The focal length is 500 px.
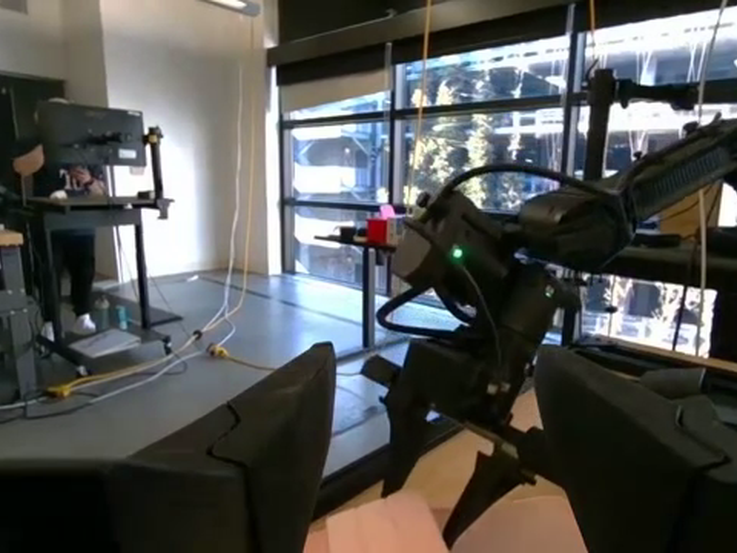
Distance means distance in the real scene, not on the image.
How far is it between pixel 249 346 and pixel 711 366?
262.6 cm

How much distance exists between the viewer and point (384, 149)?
13.459ft

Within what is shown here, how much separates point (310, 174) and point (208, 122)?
1.008 metres

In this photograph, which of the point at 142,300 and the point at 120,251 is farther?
the point at 120,251

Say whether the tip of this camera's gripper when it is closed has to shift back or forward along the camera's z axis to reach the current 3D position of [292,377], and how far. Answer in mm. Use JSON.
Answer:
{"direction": "back", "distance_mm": 22}

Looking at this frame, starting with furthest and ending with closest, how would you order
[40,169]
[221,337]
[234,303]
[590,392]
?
[234,303]
[221,337]
[40,169]
[590,392]

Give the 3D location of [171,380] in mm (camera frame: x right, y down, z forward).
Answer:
(-1013, 534, 2602)

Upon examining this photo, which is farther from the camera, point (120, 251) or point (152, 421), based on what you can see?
point (120, 251)

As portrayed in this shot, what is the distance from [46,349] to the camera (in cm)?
281.9

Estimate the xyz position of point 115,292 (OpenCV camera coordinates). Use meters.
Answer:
(-1.799, 0.116, 3.631)

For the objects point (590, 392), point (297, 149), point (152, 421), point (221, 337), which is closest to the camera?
point (590, 392)

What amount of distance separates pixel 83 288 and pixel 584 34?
3407mm

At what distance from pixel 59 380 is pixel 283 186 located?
2.871 metres

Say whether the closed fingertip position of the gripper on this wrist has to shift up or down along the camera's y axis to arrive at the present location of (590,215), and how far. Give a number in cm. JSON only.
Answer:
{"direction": "up", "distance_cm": 6.5}

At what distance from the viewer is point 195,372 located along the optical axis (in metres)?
2.690

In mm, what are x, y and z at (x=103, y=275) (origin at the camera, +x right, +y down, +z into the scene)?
(-2124, -5, 4091)

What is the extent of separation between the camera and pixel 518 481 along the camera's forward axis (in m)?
0.350

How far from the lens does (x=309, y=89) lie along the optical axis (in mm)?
4535

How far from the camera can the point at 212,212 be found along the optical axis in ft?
15.525

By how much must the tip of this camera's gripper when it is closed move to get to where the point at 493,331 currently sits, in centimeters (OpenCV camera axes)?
(7.3, 1.9, 24.1)

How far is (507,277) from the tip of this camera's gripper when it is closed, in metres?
0.265

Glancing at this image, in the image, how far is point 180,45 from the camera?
4273 millimetres

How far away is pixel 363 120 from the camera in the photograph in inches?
165.06

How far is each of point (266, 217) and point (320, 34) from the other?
1.726 m

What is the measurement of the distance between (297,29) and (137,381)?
3366mm

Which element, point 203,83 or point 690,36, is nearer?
point 690,36

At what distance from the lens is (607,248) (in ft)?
1.166
